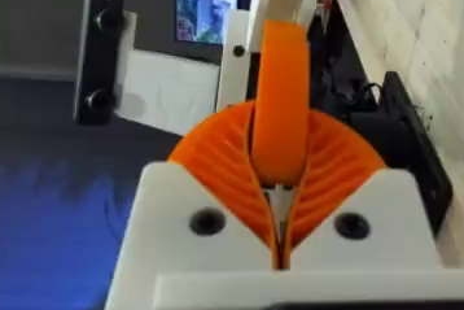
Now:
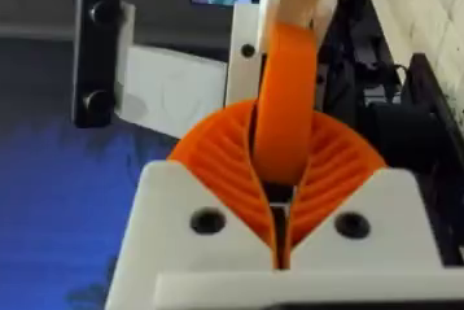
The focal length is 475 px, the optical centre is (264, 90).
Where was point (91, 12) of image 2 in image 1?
[97, 19]
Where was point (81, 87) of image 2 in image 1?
[84, 87]
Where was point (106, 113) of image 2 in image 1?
[107, 111]
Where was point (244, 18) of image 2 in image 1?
[234, 24]
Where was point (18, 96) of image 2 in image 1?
out of view
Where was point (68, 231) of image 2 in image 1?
[44, 273]
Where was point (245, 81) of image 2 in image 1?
[233, 79]
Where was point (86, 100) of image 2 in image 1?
[88, 99]
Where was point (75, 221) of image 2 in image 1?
[52, 262]
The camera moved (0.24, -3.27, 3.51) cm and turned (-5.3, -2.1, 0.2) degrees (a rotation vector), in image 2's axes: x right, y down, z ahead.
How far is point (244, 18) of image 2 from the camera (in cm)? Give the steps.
Match in image 1: (234, 24)
Lens distortion: small
Without the rotation = (234, 24) rotated by (5.3, 2.1, -0.2) degrees = (251, -21)
Disparity in y = -21 − 18 = -39 px
Pixels from centre = -21 − 90 = -111 px
Depth = (focal length × move down − pixels from centre × move ahead) ÷ disparity = (475 × (-3.27) − (-111) × 3.51) ÷ (-39) = (-1553.25 − (-389.61)) ÷ (-39) = -1163.64 ÷ (-39) = 29.8 cm
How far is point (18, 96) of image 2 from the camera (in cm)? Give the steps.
Match in image 1: out of view, so can't triangulate
Estimated depth ≈ 298.3 cm
